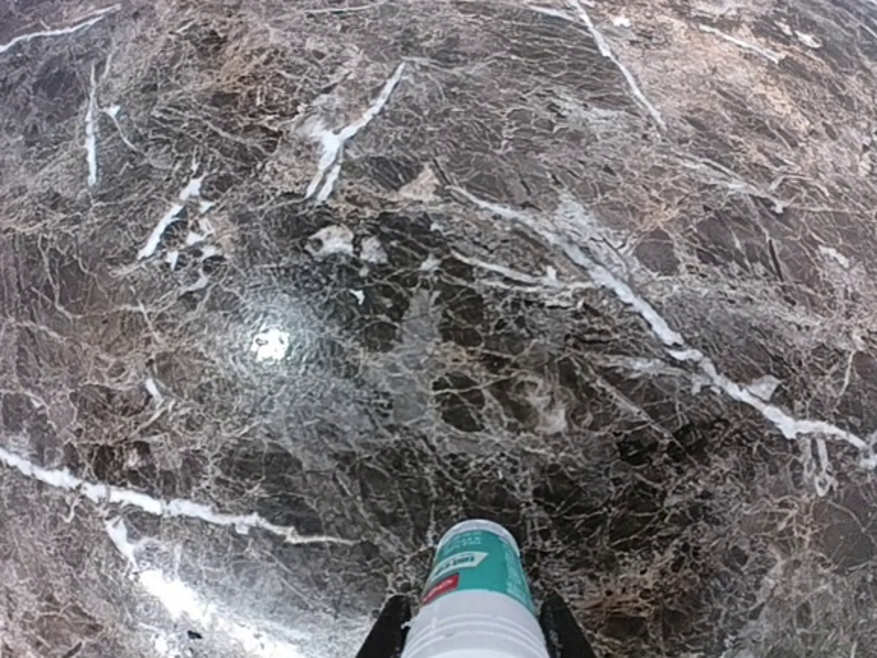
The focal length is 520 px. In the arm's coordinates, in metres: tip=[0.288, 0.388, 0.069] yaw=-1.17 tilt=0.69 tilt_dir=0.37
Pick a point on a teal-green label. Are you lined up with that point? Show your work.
Teal-green label: at (476, 581)
Going straight down, the gripper lands at: (473, 616)
Error right in the picture ≈ 0.001 m
Error up in the picture ≈ 0.009 m
Picture right, in the arm's axes = (cos(yaw), sin(yaw)) = (cos(-1.17), sin(-1.17)) = (0.390, -0.921)
Picture up, in the arm's axes = (-sin(yaw), cos(yaw)) = (0.921, 0.390)
Move = error right × picture right + error up × picture up = 0.001 × (0.390, -0.921) + 0.009 × (0.921, 0.390) = (0.009, 0.003) m
Target = tip + move = (0.288, 0.388) + (0.009, 0.003) = (0.297, 0.391) m
Distance to move = √(0.009² + 0.003²) = 0.009 m
Lined up (within 0.02 m)? 0.009 < 0.02, so yes
